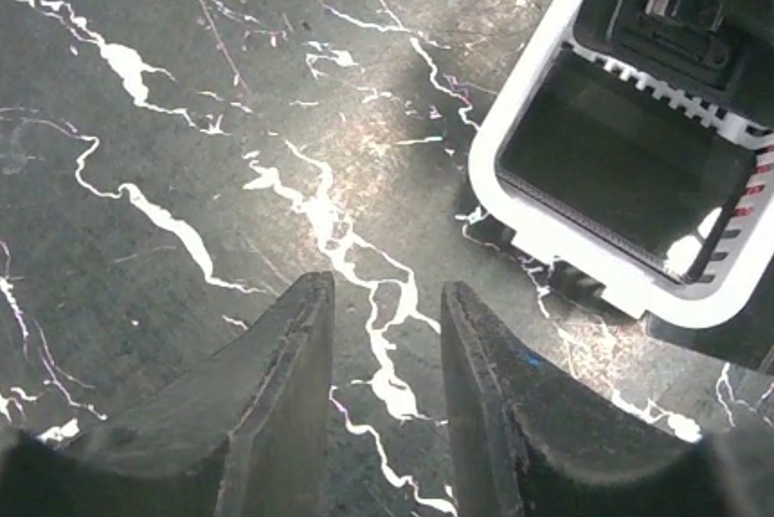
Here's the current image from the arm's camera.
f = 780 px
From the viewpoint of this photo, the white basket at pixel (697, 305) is two hundred fifty-nine millimetres away.
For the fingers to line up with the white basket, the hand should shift one hundred four millimetres to the right.
